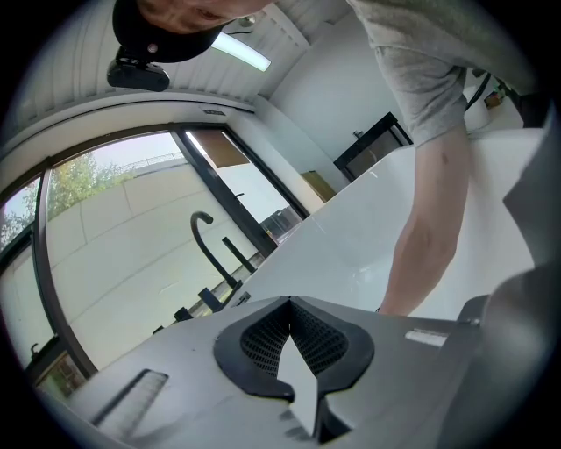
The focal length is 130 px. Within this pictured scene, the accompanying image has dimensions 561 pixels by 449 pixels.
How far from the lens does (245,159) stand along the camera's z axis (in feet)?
5.46

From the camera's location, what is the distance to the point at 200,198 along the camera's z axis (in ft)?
3.44

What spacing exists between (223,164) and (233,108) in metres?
1.21

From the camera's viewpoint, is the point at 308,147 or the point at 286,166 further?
the point at 308,147

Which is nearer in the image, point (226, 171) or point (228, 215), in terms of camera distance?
point (228, 215)

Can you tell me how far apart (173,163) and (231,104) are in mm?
1409

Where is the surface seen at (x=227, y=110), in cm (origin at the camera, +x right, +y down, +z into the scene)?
(-83.1, -174.8, 158.7)

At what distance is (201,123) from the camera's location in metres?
1.44

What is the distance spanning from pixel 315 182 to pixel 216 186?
1.20 meters

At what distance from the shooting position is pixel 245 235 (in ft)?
3.80

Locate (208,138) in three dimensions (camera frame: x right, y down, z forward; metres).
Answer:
(-0.969, -1.142, 1.441)

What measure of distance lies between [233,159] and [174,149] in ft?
2.29

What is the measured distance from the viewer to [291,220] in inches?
62.00

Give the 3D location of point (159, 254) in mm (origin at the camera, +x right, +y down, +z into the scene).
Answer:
(-801, 200, 674)

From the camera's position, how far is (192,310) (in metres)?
0.64

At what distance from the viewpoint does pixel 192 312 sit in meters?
0.63

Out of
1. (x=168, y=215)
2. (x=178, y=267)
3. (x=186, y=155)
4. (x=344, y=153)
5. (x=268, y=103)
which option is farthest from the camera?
(x=268, y=103)

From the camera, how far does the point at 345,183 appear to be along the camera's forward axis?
1.84 meters

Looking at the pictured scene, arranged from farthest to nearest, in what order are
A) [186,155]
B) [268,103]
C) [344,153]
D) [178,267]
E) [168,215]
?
[268,103], [344,153], [186,155], [168,215], [178,267]

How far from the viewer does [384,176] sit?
20.35 inches

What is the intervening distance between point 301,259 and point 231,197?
36.38 inches

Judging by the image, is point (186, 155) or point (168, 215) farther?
point (186, 155)

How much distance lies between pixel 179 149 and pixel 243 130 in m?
0.99
